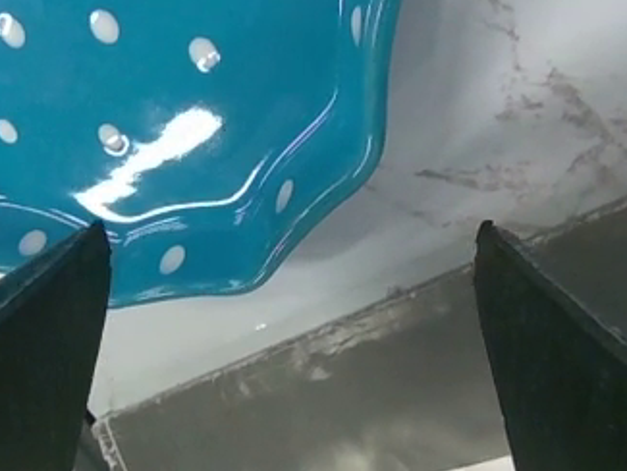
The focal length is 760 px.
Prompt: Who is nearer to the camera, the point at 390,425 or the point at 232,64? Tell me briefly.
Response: The point at 232,64 is closer.

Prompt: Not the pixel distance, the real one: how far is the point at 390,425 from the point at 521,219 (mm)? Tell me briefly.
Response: roughly 68 mm

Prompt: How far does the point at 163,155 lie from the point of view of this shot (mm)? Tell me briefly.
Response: The camera is 191 mm from the point at 163,155.

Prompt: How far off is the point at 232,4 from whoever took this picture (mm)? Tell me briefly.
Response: 159 mm from the camera.

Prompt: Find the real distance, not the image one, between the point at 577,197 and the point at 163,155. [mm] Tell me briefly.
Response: About 100 mm apart.

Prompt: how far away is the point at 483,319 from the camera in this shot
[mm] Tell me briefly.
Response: About 146 mm from the camera.

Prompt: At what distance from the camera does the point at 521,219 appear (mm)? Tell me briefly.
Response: The point at 521,219 sits about 175 mm away.

